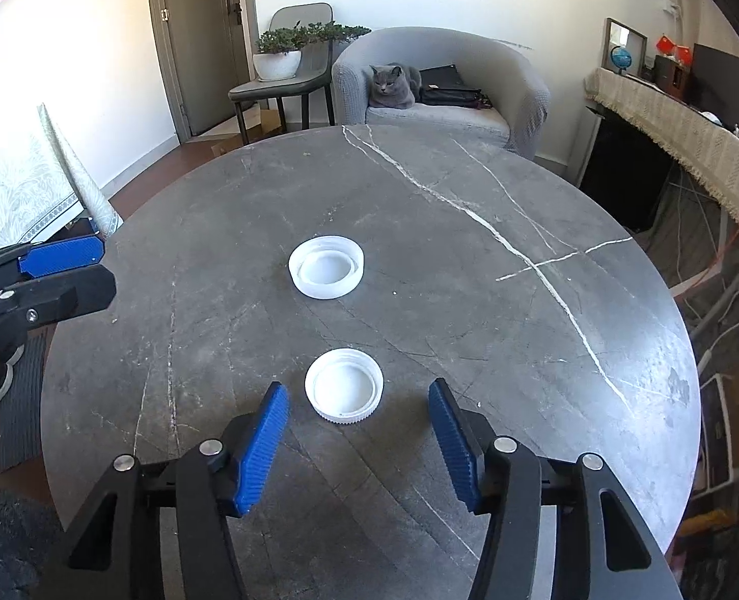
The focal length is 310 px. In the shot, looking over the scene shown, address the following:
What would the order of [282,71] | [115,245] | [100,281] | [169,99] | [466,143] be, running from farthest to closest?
[169,99] → [282,71] → [466,143] → [115,245] → [100,281]

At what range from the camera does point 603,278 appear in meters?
0.175

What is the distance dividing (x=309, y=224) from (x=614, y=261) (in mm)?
234

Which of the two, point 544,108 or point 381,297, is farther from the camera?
point 544,108

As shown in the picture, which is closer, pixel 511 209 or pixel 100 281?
pixel 100 281

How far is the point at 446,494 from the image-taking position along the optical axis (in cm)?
9.9

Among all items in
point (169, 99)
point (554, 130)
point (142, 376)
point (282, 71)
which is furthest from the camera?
point (169, 99)

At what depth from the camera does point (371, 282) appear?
17.0 cm

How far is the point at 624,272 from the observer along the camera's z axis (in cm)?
18.0

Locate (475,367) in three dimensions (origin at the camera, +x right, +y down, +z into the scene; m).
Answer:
(0.049, 0.031, 0.136)

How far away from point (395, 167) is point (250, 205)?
129mm

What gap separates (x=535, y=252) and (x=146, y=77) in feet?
8.076

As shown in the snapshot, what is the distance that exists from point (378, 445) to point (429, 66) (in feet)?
4.822

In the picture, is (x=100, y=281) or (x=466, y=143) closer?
(x=100, y=281)

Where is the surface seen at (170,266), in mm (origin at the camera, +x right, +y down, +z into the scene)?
(-135, -23, 181)

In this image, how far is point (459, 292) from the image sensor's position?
165 mm

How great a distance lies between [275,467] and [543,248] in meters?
0.207

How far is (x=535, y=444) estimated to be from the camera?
0.360 feet

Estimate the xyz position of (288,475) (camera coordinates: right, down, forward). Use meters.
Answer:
(-0.031, 0.068, 0.104)

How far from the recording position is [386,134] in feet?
1.045

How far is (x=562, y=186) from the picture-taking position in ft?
0.849

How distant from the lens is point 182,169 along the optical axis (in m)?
1.509

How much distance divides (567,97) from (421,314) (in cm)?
162.9
